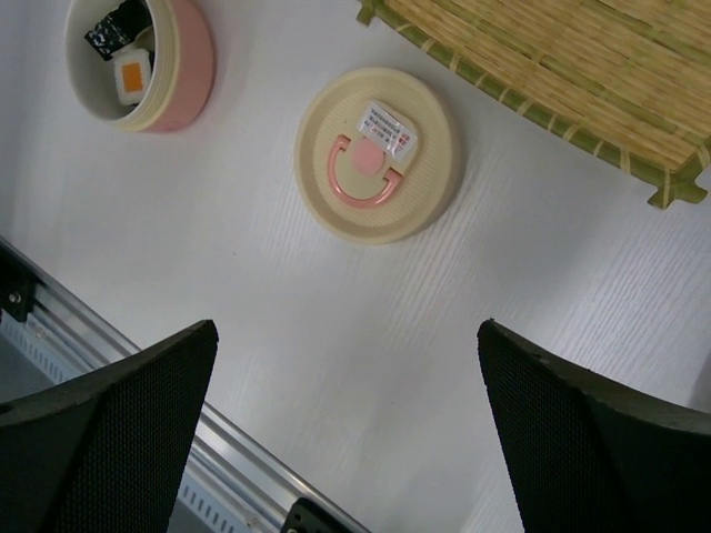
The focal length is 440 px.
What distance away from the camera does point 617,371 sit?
257 mm

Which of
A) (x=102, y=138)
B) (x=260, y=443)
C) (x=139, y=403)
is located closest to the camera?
(x=139, y=403)

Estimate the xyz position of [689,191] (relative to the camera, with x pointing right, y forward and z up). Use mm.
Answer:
(159, 205, 38)

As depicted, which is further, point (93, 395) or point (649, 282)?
point (649, 282)

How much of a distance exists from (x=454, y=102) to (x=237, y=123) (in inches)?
6.98

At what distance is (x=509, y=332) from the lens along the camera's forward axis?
0.13 m

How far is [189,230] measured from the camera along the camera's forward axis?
0.40m

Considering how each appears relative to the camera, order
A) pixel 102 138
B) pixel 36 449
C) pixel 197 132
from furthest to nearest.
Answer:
pixel 102 138 → pixel 197 132 → pixel 36 449

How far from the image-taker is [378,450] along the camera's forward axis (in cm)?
34.4

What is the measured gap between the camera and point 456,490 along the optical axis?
318 mm

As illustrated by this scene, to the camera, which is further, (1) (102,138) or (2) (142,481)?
(1) (102,138)

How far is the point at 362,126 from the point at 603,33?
0.468ft

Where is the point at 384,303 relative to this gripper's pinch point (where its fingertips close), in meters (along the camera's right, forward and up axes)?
(0.025, 0.170, -0.004)

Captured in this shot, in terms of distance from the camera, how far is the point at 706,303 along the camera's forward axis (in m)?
0.23

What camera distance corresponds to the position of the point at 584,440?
0.08m

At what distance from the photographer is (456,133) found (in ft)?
0.88

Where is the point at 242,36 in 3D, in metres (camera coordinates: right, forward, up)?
(-0.087, 0.335, 0.182)

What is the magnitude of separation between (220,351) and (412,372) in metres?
0.19

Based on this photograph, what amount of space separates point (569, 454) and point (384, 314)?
234 millimetres

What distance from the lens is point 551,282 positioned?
0.27m

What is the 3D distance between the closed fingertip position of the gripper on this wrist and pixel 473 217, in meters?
0.16

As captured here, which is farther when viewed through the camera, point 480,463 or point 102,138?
point 102,138

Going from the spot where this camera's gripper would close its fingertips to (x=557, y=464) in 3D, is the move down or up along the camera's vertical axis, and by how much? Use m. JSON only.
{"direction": "down", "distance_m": 0.022}

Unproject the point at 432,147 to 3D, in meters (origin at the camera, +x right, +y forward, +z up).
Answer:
(0.048, 0.270, 0.077)

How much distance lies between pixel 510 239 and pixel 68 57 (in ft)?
1.22

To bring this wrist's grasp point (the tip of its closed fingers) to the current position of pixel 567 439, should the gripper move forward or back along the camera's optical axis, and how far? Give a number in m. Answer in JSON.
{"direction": "back", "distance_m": 0.061}

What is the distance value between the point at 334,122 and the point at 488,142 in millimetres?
103
